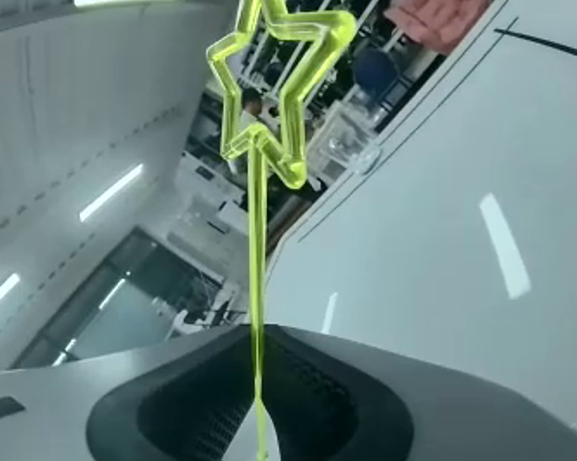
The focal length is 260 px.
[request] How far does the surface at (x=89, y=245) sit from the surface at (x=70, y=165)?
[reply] Roughly 7.0 feet.
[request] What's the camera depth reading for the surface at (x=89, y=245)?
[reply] Roughly 13.0 feet.
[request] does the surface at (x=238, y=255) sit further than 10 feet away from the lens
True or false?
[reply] True.
